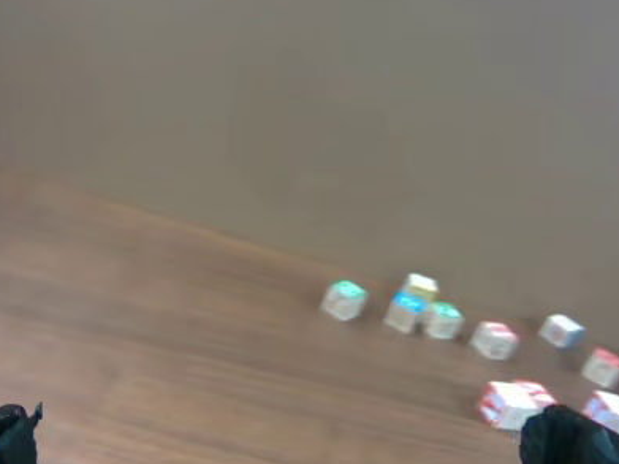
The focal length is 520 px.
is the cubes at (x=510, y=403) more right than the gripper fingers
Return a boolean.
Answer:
true
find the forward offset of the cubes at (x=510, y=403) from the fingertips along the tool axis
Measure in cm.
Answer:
Close to 27.0 cm.
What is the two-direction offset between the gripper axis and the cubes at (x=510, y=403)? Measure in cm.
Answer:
Shift 19.2 cm to the right and 24.3 cm down.
